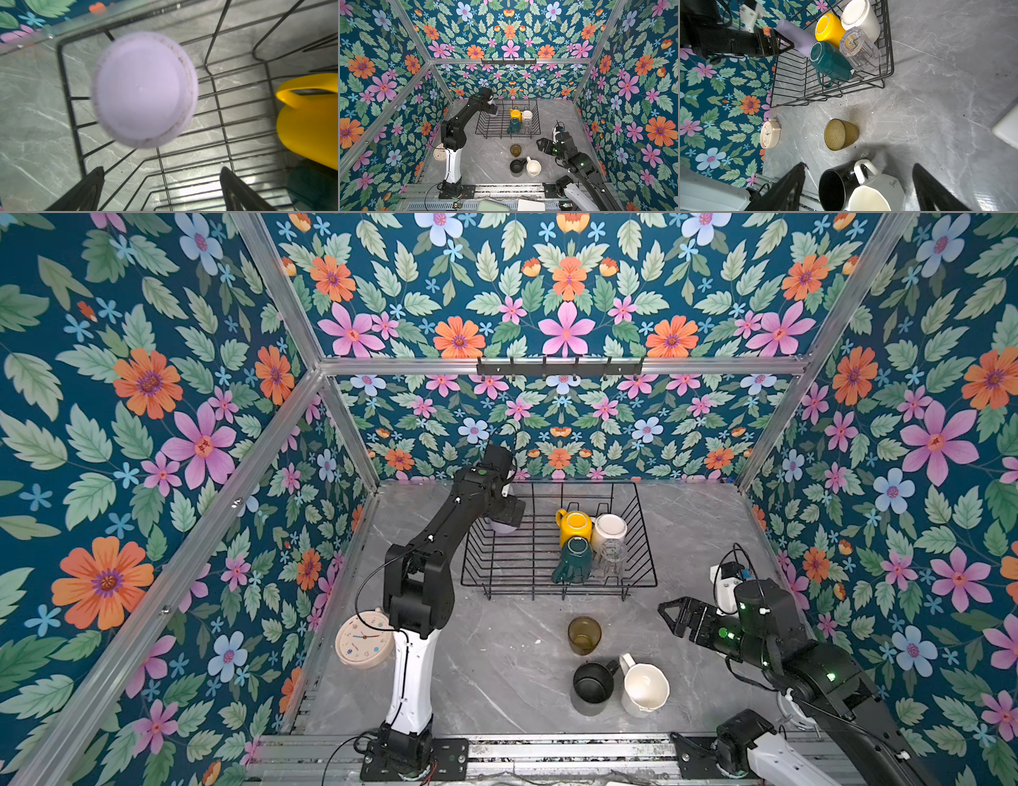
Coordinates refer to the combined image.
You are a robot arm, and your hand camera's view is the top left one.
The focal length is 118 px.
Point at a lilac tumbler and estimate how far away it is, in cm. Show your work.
Location: (144, 89)
Endpoints: (90, 90), (198, 90)
Apparent span = 198 - 90 = 108 px
True span ≈ 5.8 cm
Depth = focal length * true span / apparent span = 118 * 5.8 / 108 = 6.3 cm
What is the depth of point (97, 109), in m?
0.066
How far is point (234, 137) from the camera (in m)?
0.204
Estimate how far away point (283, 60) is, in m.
0.195
